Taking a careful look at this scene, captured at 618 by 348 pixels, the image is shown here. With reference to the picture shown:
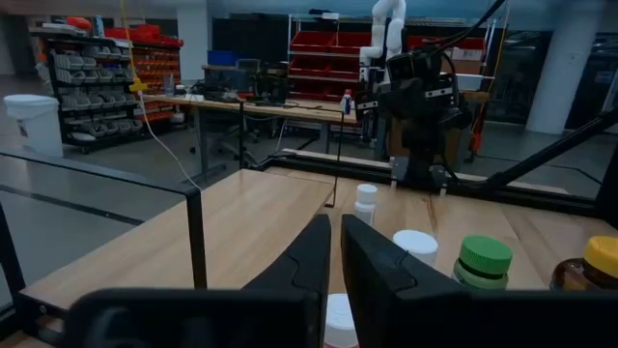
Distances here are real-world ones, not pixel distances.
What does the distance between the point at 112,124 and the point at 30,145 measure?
2.764 ft

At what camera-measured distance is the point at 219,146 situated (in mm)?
3536

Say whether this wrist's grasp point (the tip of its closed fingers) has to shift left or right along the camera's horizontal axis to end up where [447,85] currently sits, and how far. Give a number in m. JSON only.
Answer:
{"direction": "right", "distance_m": 0.220}

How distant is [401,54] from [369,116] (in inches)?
5.02

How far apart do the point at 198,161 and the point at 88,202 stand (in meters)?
1.233

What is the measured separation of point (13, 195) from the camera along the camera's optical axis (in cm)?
236.6

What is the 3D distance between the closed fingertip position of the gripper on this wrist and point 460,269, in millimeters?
253

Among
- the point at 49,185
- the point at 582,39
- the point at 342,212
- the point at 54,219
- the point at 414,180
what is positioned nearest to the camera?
the point at 342,212

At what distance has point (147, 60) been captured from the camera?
3843 mm

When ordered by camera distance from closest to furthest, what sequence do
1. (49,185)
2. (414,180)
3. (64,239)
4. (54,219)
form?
(414,180) < (64,239) < (54,219) < (49,185)

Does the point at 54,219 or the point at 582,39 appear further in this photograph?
the point at 582,39

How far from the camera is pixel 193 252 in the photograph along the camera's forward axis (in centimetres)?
18.7

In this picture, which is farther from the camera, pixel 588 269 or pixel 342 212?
pixel 342 212

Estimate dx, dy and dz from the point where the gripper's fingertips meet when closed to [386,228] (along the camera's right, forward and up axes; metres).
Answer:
(0.119, 0.425, -0.069)

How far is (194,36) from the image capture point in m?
4.706

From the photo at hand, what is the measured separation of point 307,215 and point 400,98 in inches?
9.95

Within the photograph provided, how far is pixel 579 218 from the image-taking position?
2.080 feet

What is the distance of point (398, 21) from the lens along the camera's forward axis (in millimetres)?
2330

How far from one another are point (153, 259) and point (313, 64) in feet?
13.631

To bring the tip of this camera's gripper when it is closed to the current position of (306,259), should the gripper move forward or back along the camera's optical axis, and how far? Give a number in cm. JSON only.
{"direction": "back", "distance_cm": 3.9}

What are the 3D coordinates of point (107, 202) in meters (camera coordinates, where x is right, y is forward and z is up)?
(-1.554, 2.366, -0.193)

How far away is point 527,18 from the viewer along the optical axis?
14.344 ft

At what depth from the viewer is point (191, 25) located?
4.686 metres

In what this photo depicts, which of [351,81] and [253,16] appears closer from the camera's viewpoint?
[351,81]

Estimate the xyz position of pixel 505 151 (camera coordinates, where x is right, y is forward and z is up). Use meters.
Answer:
(2.546, 4.067, 0.340)

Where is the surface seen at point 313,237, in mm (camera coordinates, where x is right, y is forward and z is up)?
(1, 84, -16)

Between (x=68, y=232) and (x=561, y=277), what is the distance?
2.444 m
